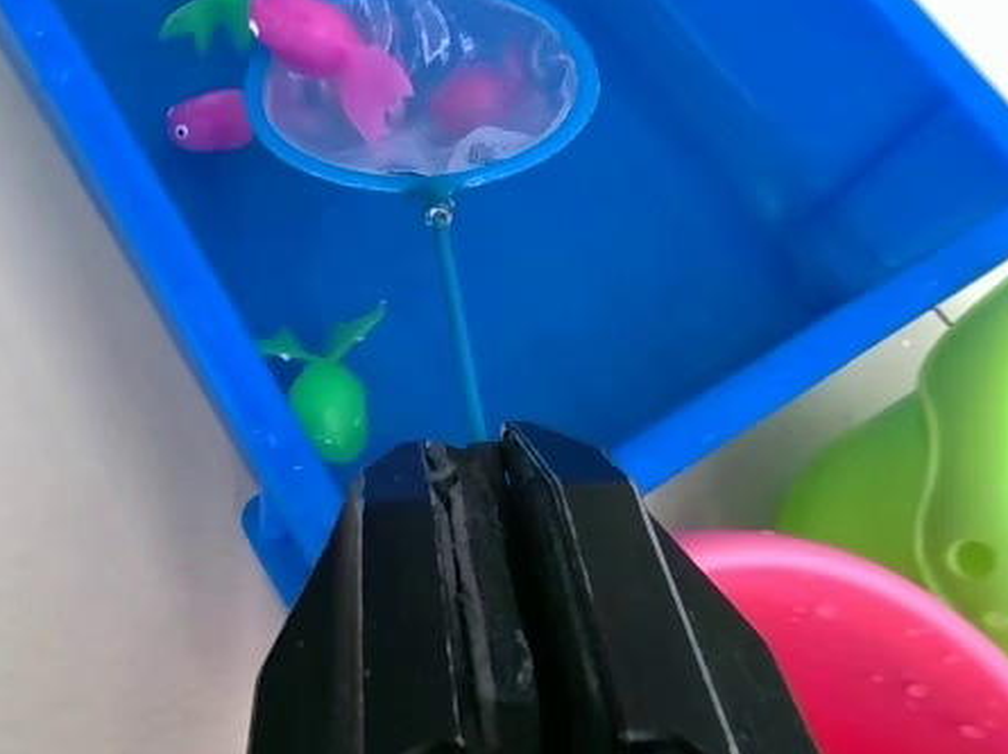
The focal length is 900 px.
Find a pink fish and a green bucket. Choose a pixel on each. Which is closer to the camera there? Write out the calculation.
Pink fish: at (306, 32), depth: about 19.7 cm
Green bucket: at (975, 487), depth: about 16.3 cm
Comparison: 16.3 < 19.7
Answer: green bucket
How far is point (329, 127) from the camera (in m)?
0.196
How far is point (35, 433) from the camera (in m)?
0.213
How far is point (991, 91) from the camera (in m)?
0.215
